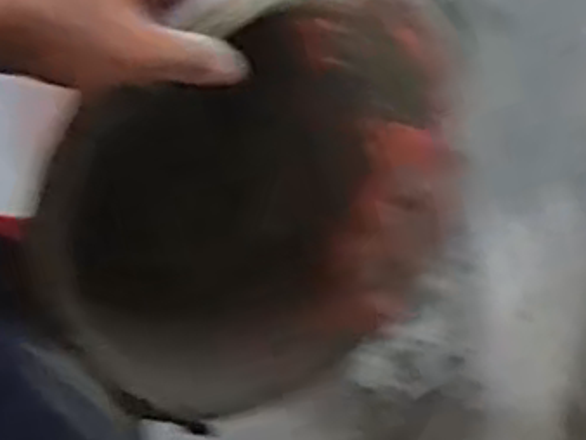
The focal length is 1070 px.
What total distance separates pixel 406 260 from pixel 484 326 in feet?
2.793

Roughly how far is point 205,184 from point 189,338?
0.115 metres

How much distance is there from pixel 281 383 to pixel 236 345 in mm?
39

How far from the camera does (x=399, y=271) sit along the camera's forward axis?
698 mm

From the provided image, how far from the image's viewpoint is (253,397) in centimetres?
68.9

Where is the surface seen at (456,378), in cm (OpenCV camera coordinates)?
(23.0, 22.3, 150.2)

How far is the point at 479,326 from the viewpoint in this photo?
1.518 m

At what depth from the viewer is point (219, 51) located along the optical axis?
0.524 meters

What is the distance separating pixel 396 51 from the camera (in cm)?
65.2

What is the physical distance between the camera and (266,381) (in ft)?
2.266

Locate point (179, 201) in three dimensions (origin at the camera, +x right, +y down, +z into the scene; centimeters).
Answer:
(-7.8, -1.2, 73.2)

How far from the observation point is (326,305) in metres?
0.712

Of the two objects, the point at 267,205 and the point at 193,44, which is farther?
the point at 267,205

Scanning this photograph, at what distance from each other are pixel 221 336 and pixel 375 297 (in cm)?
10.5

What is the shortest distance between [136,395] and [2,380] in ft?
0.582

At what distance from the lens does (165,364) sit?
0.669 meters

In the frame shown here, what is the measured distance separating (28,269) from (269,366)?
0.169 metres

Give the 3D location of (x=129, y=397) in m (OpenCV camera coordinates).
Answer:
(-0.099, 0.108, 0.641)

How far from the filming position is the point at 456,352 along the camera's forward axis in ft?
5.004
